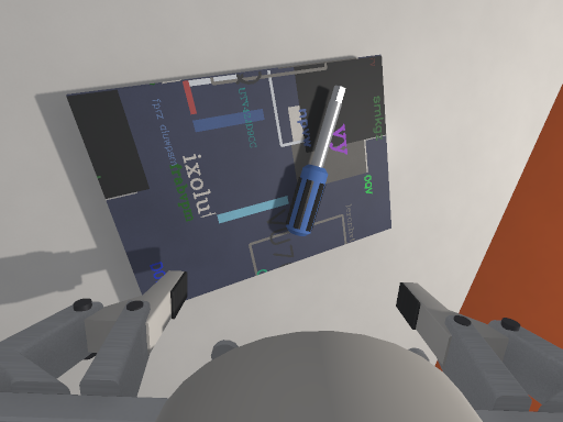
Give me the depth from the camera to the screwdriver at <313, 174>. 187 millimeters.
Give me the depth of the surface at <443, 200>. 287 millimeters.
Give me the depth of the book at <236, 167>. 185 millimeters.
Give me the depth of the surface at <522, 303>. 467 millimeters.
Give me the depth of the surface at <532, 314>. 452 millimeters.
